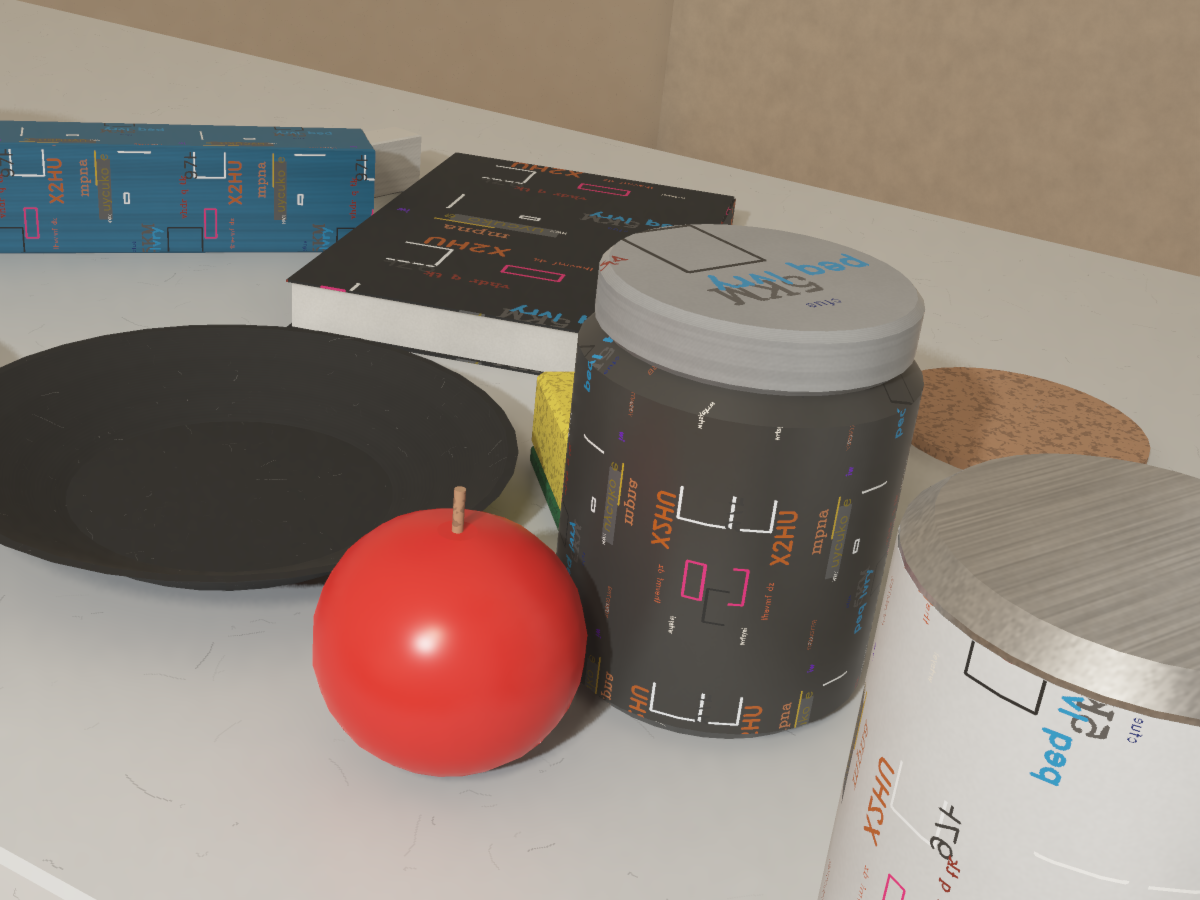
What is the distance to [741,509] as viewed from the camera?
315 mm

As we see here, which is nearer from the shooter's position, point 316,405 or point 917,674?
point 917,674

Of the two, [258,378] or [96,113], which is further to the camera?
[96,113]

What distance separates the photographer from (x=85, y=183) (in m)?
0.589

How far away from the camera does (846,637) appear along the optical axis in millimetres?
343

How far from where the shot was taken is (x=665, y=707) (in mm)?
340

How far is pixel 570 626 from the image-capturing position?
1.026 feet

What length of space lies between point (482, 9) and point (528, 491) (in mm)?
3353

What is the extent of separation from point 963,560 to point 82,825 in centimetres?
20.2

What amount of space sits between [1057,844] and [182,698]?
0.225m

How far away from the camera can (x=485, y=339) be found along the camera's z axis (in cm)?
53.6

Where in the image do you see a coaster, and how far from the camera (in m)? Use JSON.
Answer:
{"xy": [1017, 419], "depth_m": 0.533}

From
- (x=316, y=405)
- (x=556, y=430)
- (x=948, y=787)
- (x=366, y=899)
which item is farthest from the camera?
(x=316, y=405)

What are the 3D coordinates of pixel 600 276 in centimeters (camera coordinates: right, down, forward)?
(0.0, -3.9, 32.9)

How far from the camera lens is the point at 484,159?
2.359 ft

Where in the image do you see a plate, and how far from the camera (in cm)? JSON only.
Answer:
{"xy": [234, 451], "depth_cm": 44.8}

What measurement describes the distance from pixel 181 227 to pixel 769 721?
1.239ft

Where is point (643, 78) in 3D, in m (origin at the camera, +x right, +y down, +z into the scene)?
(0.123, -1.053, 4.111)

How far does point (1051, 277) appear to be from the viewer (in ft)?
2.315
